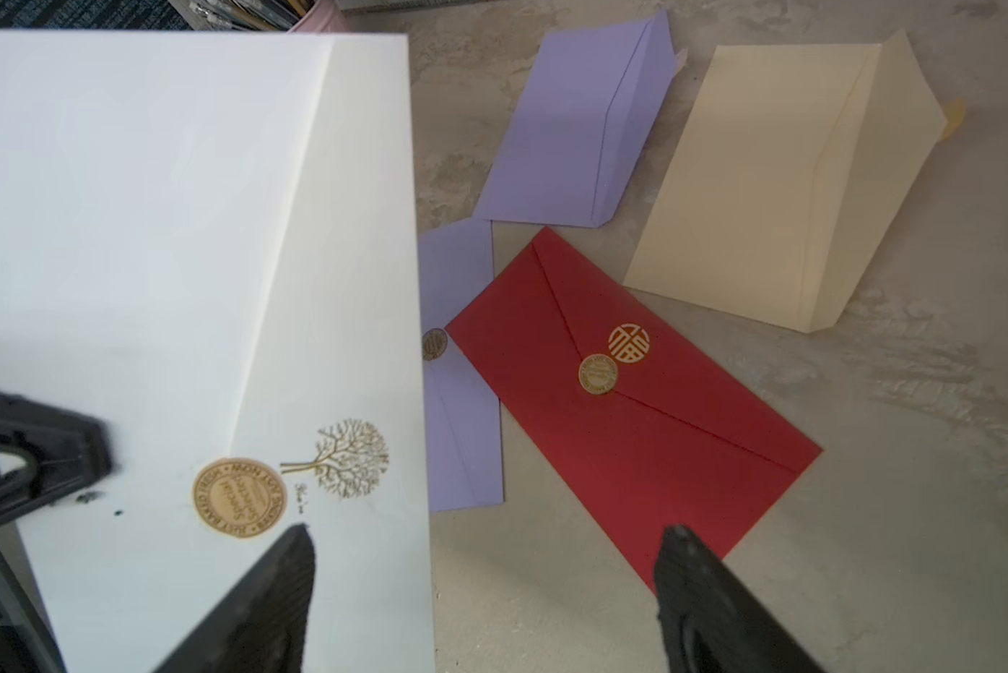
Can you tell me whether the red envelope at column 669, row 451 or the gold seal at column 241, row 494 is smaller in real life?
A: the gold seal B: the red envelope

A

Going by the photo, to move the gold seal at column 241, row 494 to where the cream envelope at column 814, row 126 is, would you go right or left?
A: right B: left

A

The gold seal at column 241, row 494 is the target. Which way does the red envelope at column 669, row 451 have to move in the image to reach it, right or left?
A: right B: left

B

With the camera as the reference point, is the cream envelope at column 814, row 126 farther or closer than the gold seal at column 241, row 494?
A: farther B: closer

A

